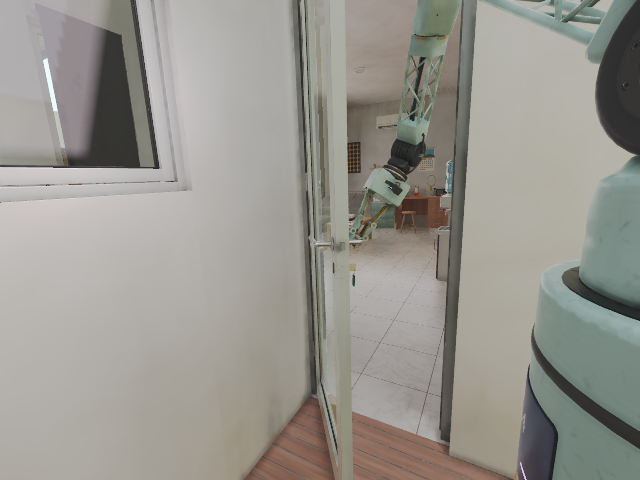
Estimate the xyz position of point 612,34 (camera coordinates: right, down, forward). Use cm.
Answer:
(25.4, -17.9, 25.8)

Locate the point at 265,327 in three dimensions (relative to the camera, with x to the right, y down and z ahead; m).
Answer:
(-0.241, 0.387, 1.314)

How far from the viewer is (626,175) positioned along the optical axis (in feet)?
0.75

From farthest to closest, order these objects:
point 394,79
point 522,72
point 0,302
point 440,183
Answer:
1. point 440,183
2. point 394,79
3. point 522,72
4. point 0,302

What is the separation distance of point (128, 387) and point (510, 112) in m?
1.42

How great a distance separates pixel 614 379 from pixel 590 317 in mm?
41

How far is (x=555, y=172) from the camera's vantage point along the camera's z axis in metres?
0.95

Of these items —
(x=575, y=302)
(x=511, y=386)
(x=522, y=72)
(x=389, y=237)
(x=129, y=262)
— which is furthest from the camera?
(x=389, y=237)

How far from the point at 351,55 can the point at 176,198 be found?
4209mm

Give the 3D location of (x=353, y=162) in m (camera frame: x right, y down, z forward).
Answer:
(0.845, -1.955, 7.498)

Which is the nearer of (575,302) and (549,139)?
(575,302)

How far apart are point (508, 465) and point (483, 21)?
65.40 inches

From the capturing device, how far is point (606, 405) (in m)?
0.21

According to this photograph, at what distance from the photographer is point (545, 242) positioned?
1003 millimetres

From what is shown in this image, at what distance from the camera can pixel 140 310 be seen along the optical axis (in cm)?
81.6

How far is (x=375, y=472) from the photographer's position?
125.8 cm

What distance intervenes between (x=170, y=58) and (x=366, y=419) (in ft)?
5.71

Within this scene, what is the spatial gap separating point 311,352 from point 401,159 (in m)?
1.19

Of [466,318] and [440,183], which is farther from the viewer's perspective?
[440,183]

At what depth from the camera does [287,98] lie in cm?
134.7

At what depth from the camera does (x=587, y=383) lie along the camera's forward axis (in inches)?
8.75

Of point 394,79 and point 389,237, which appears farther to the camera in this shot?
point 389,237

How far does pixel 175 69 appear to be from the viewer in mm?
872
